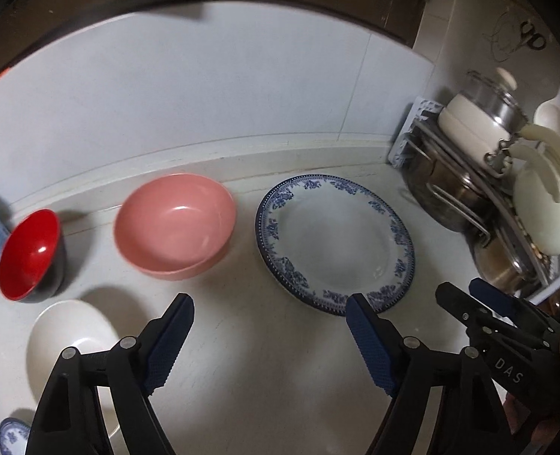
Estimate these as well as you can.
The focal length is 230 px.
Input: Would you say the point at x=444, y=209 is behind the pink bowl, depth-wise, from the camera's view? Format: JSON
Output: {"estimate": true}
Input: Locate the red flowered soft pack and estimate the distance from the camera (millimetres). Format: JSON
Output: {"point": null, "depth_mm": null}
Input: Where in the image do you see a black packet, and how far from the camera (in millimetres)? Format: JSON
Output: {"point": null, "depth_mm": null}
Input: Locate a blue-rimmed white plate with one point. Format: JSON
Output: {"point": [335, 243]}
